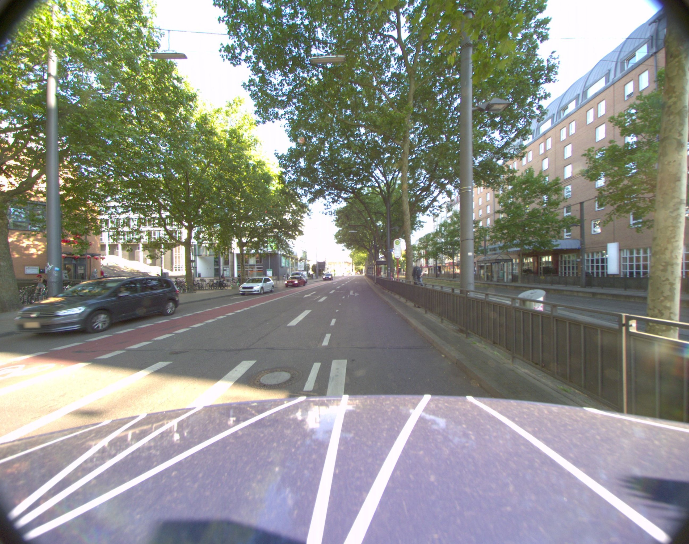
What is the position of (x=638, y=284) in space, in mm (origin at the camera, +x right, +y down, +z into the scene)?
(17374, 562, 14344)

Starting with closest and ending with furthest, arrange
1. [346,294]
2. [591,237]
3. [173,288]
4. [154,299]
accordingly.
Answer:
[154,299], [173,288], [346,294], [591,237]

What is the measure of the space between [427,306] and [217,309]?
10.3 m

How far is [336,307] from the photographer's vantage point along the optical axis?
11619 millimetres

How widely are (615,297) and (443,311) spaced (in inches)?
522

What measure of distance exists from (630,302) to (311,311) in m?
15.5

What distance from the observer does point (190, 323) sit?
8909mm

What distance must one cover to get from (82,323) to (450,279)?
3908 cm

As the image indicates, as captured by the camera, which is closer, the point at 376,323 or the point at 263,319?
the point at 376,323

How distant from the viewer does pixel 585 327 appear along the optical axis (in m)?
2.32

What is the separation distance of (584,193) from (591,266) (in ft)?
30.4

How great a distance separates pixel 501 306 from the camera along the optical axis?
3607 mm

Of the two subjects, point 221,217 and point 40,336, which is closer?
point 40,336

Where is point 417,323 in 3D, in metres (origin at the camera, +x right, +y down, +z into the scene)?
(2.11, 1.43, 7.08)

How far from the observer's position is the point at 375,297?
1548 centimetres

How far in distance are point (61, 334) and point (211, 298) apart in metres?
10.7

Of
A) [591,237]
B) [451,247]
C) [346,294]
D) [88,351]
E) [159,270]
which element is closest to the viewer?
[88,351]

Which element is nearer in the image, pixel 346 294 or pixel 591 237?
pixel 346 294

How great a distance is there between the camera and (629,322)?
7945 millimetres

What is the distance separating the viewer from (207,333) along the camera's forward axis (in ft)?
23.4

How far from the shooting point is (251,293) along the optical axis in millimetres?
19143

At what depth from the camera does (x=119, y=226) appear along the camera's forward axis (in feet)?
74.7

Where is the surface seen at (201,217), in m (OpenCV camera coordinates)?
(-10.96, -4.31, 18.36)
